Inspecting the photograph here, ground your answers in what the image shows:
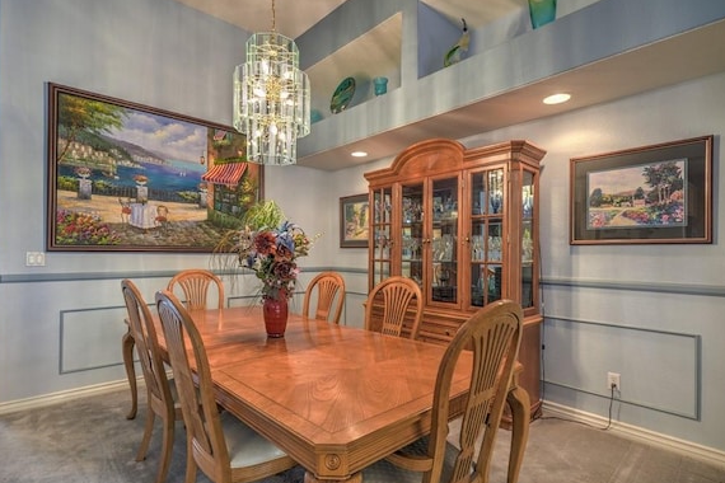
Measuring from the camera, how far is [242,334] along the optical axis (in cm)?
206

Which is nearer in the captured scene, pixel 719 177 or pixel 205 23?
pixel 719 177

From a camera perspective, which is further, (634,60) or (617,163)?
(617,163)

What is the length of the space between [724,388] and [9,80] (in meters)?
5.02

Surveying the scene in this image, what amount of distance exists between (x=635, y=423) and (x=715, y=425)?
0.39 m

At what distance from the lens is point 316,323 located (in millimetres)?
2432

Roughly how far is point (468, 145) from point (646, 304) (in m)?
1.73

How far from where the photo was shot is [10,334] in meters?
2.71

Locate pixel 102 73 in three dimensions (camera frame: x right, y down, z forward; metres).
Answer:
(-2.17, -1.40, 3.13)

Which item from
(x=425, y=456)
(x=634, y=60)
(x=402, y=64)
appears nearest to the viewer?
(x=425, y=456)

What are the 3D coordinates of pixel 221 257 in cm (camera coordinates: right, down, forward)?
(-143, 16, 383)

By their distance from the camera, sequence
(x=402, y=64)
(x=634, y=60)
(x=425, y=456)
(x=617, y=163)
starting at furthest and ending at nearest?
(x=402, y=64)
(x=617, y=163)
(x=634, y=60)
(x=425, y=456)

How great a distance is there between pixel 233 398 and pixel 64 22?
3395 millimetres

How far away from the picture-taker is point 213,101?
12.4 ft

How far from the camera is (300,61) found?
408 centimetres

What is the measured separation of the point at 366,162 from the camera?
13.8 feet

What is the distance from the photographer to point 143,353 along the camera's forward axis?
191 centimetres

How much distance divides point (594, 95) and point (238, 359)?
260cm

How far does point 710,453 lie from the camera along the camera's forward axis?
2.16m

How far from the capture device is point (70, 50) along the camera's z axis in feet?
9.79

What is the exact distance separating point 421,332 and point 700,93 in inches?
91.0

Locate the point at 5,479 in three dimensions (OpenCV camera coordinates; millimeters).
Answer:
(-1803, 1205, 1874)

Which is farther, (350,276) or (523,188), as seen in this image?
(350,276)
